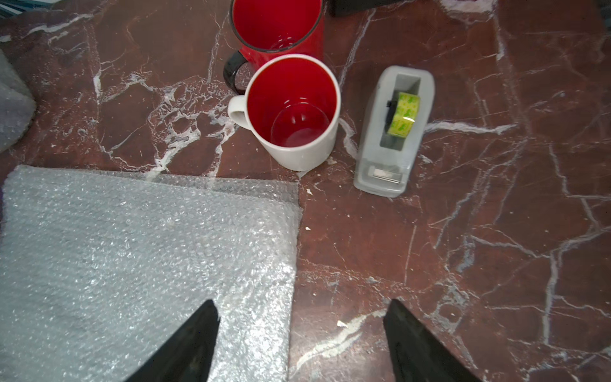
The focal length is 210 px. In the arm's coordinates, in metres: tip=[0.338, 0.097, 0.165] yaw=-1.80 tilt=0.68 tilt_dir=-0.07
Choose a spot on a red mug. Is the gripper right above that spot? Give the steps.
Red mug: at (277, 28)
Spot straight below the gripper: (317, 265)
Gap right in the image ≈ -0.043 m
Gap up in the image ≈ 0.252 m
Image right, in the arm's axes = (cos(yaw), sin(yaw)) = (cos(-1.80), sin(-1.80)) = (-0.227, -0.974)
Image up, in the arm's axes = (-sin(yaw), cos(yaw)) = (0.974, -0.227)
Move = gap right · image right + gap up · image up = -0.043 · (-0.227, -0.974) + 0.252 · (0.974, -0.227) = (0.255, -0.015) m
New position = tip + move = (0.338, 0.097) + (0.255, -0.015) = (0.593, 0.082) m
Distance to move = √(0.255² + (-0.015)²) = 0.255 m
Lined up (within 0.02 m)? 0.255 ≥ 0.02, so no
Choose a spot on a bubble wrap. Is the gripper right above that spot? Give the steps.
Bubble wrap: at (117, 251)
Spot straight below the gripper: (317, 265)
Gap right in the image ≈ -0.254 m
Gap up in the image ≈ 0.010 m
Image right, in the arm's axes = (cos(yaw), sin(yaw)) = (cos(-1.80), sin(-1.80)) = (-0.227, -0.974)
Image up, in the arm's axes = (-sin(yaw), cos(yaw)) = (0.974, -0.227)
Move = gap right · image right + gap up · image up = -0.254 · (-0.227, -0.974) + 0.010 · (0.974, -0.227) = (0.067, 0.245) m
New position = tip + move = (0.338, 0.097) + (0.067, 0.245) = (0.405, 0.342) m
Distance to move = √(0.067² + 0.245²) = 0.254 m
Lined up (within 0.02 m)? 0.254 ≥ 0.02, so no
